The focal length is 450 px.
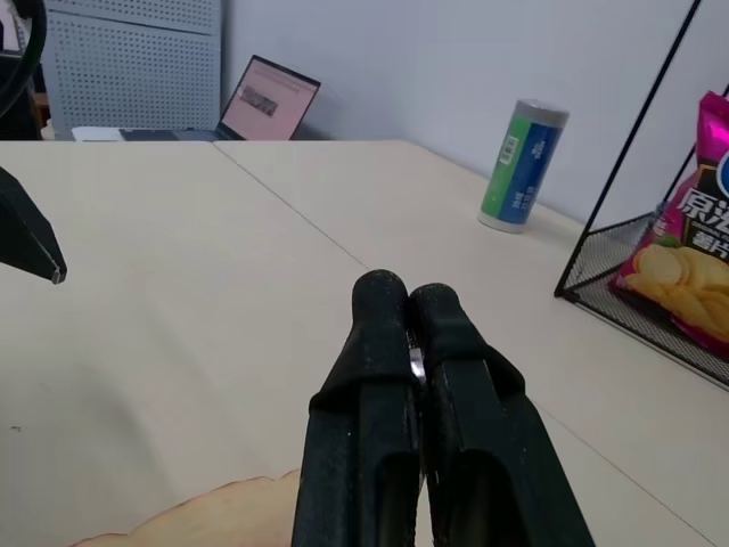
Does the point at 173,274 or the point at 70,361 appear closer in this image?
the point at 70,361

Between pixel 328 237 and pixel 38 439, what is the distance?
29.0 cm

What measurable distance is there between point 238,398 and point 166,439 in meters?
0.04

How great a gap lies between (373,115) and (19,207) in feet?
2.83

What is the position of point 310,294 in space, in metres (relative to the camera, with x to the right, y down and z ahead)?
(-0.038, 0.016, 0.346)

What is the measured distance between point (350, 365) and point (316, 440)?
12 millimetres

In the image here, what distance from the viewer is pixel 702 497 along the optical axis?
9.72 inches

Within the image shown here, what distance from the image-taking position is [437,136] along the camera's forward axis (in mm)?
813

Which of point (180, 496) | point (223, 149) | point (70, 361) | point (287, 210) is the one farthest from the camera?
point (223, 149)

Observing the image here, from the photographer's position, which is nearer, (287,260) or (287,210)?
(287,260)

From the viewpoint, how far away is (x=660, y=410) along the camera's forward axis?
1.001 ft

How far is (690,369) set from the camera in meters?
0.36

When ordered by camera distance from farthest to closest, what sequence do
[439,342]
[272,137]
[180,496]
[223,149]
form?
1. [272,137]
2. [223,149]
3. [180,496]
4. [439,342]

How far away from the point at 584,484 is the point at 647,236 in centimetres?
25.5

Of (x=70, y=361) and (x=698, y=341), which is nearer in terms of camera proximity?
(x=70, y=361)

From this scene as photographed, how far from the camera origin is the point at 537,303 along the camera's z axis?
404mm

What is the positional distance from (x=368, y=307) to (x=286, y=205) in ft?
1.38

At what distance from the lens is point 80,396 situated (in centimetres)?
22.5

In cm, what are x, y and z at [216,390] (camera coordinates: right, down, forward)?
(-7.9, 6.4, 24.6)

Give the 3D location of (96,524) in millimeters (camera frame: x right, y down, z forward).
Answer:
(-104, 99, 174)

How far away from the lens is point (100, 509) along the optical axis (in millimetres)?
179

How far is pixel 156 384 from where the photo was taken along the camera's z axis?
0.24 metres

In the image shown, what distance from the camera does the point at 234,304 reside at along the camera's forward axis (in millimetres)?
316
